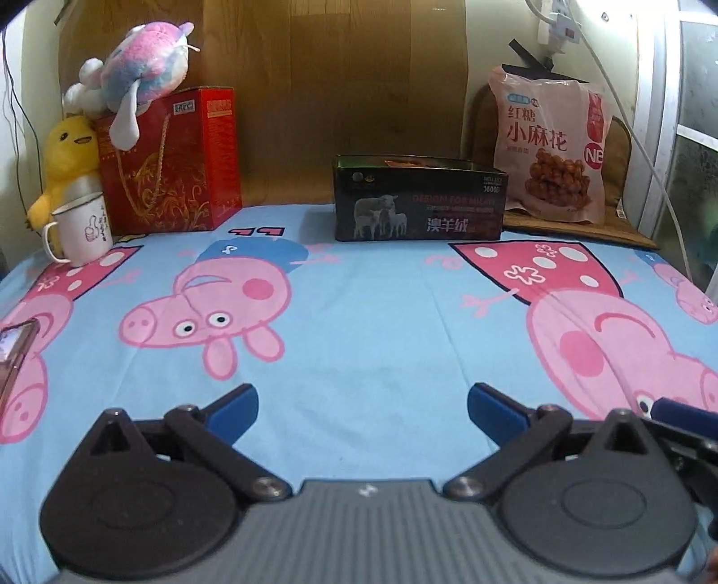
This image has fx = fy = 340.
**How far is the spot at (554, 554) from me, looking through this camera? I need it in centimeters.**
approximately 3.5 cm

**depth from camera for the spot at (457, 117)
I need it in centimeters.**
approximately 44.9 cm

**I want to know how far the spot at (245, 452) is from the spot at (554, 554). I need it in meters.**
approximately 0.161 m

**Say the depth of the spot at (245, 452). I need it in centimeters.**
approximately 15.9 cm

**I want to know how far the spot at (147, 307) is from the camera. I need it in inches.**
approximately 10.2 in

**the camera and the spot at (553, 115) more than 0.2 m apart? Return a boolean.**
true

